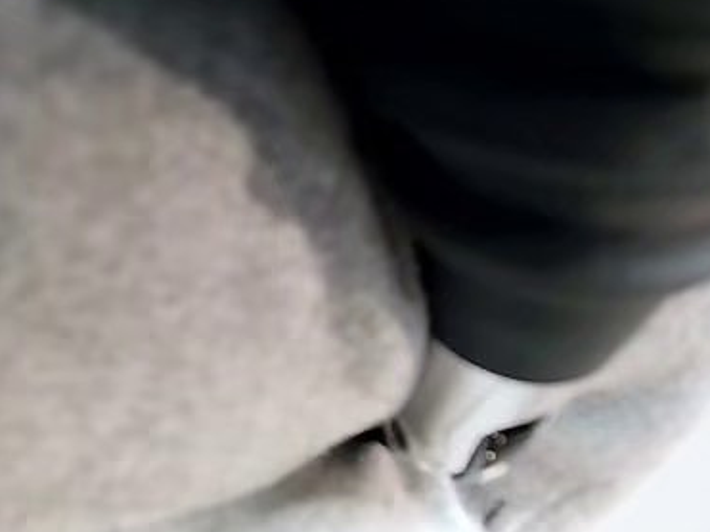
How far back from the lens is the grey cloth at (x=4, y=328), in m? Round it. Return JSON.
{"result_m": 0.05}
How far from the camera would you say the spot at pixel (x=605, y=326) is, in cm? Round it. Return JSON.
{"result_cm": 7}
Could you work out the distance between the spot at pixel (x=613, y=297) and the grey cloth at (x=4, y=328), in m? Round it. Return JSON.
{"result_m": 0.06}
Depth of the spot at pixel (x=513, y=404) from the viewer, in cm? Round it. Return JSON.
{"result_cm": 8}
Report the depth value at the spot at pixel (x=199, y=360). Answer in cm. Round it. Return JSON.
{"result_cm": 6}
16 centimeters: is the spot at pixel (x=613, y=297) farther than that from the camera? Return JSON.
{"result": false}
